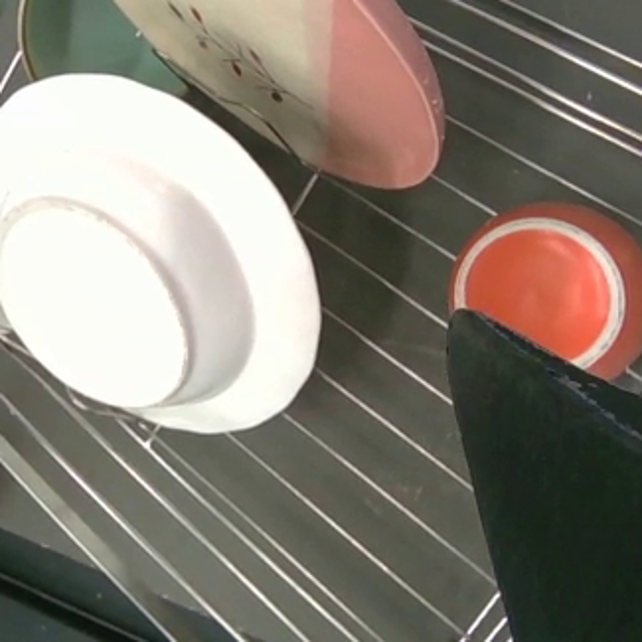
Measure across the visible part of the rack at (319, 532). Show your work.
Real size ≈ 42.2 cm
Edge pixels: (162, 631), (626, 56)
Size in pixels = √((626 − 162)² + (631 − 56)²) = 739 px
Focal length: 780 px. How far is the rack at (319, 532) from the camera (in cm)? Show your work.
Depth = focal length × real size / size in pixels = 780 × 42.2 / 739 = 44.5 cm
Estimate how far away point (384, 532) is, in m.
0.41
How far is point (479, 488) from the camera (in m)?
0.13
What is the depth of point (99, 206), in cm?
34.0
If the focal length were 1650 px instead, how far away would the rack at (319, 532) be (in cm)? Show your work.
Depth = focal length × real size / size in pixels = 1650 × 42.2 / 739 = 94.2 cm
